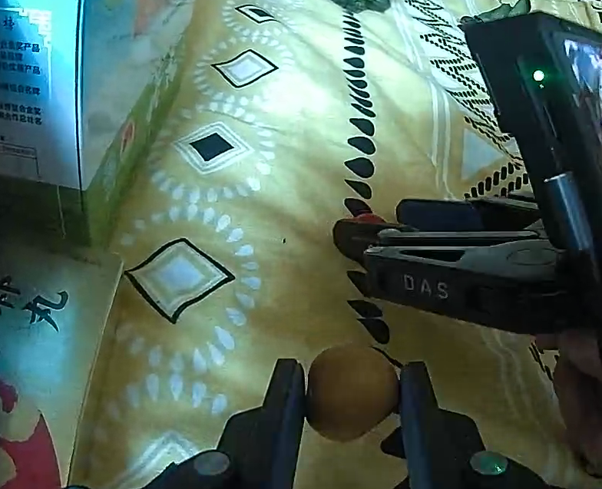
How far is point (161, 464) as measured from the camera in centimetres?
14.1

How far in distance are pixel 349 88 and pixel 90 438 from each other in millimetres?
286

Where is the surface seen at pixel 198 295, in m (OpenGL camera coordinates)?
(-0.040, -0.020, -0.182)

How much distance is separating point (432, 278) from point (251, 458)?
0.087 meters

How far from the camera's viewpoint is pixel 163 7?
0.191m

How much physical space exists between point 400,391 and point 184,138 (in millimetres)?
198

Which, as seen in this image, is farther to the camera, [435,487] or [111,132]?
[111,132]

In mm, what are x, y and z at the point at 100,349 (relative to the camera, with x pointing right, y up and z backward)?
(-66, -33, -142)

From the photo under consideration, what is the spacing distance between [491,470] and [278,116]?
25.7 centimetres

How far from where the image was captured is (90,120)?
0.143m

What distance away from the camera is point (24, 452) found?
0.343 ft

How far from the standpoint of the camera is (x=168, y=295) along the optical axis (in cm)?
18.1

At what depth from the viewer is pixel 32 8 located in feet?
0.342

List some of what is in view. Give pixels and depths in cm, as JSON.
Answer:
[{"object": "round tan fruit", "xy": [352, 391], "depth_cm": 10.8}]

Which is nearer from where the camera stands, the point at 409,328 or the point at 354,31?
the point at 409,328

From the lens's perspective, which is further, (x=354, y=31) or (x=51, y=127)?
(x=354, y=31)

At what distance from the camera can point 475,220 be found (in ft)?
0.718

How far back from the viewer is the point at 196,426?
0.508 feet
